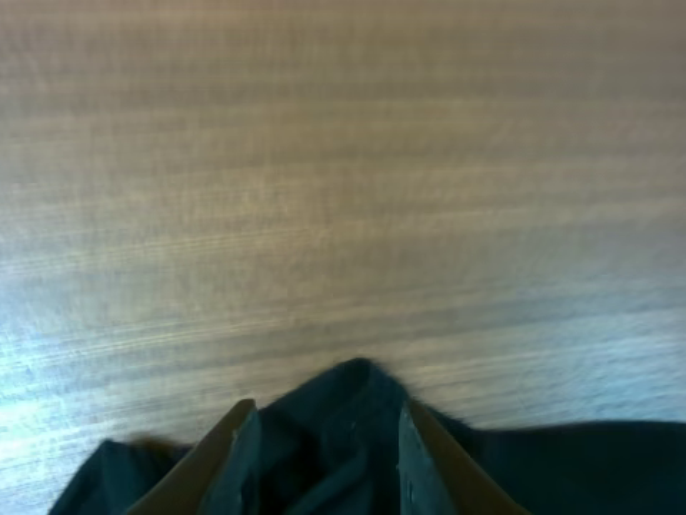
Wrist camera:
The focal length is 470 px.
In order to align with the black fabric at (x=605, y=467), should the arm translate left or right?
=> Right.
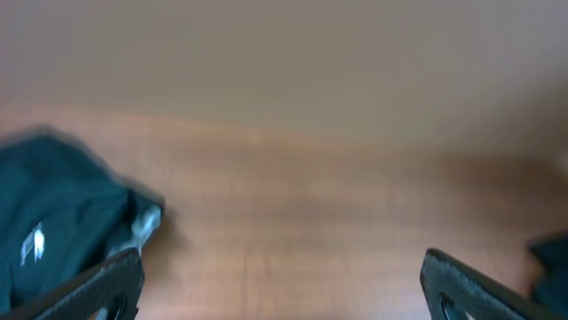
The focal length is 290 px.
In order to align with the black fabric at (x=62, y=194), should the arm translate left or right?
=> Left.
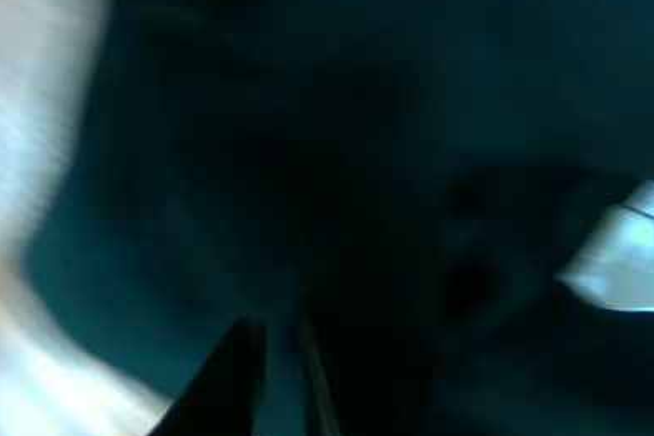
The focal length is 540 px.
In order to align with the black fabric at (x=443, y=37), should the arm translate left or right?
=> Right.
